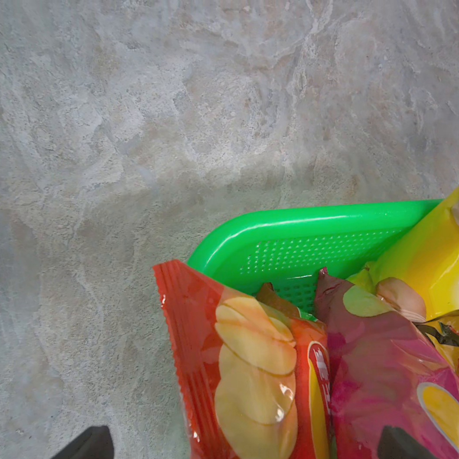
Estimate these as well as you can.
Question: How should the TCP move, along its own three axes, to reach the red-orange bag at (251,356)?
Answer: That's 0 centimetres right, 1 centimetre up and 2 centimetres forward.

